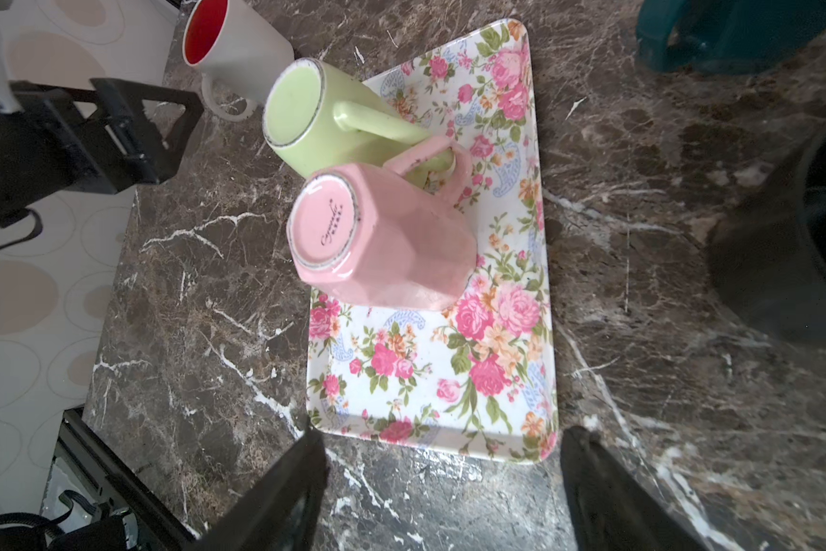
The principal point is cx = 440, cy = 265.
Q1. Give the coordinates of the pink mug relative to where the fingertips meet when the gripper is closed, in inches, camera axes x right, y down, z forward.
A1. (-1.2, -2.3, 2.4)

